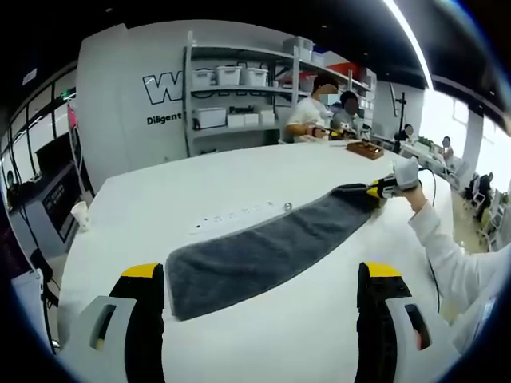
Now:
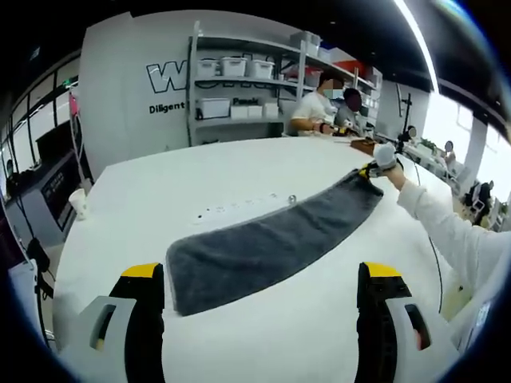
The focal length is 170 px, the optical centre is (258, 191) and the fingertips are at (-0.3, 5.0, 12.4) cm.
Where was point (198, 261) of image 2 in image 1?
[196, 270]
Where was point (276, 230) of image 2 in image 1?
[271, 238]
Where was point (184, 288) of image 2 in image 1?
[181, 295]
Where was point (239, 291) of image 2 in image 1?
[234, 297]
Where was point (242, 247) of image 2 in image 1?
[237, 256]
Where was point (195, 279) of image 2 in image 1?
[192, 286]
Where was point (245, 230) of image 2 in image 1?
[240, 239]
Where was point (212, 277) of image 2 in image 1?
[209, 284]
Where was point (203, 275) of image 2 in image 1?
[200, 283]
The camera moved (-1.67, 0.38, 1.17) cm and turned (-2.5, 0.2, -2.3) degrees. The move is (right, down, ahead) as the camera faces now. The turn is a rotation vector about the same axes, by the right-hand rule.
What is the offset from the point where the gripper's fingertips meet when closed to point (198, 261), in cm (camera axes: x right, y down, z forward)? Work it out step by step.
Same point in image 1: (196, 270)
Lens distortion: too large to triangulate
Estimated depth ≈ 28.2 cm
Right of the camera ≈ -11.2 cm
Down from the camera ≈ 13.0 cm
Offset = (right, down, depth) - fingertips = (-11.2, 13.0, 28.2) - (-0.3, 5.0, 12.4) = (-10.9, 8.0, 15.8) cm
Would the fingertips close on that exact spot? no
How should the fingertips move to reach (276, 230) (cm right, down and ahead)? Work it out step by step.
Same point in image 1: (271, 238)
Lens distortion: small
With the camera's turn undone = (271, 238) rotated by (2.5, -0.2, 2.3) degrees = (269, 231)
Shift in x = 269 - 276 = -7 px, too small to triangulate
Estimated depth ≈ 37.0 cm
Right of the camera ≈ 3.9 cm
Down from the camera ≈ 8.8 cm
Offset = (right, down, depth) - fingertips = (3.9, 8.8, 37.0) - (-0.3, 5.0, 12.4) = (4.2, 3.8, 24.6) cm
Would the fingertips close on that exact spot? no
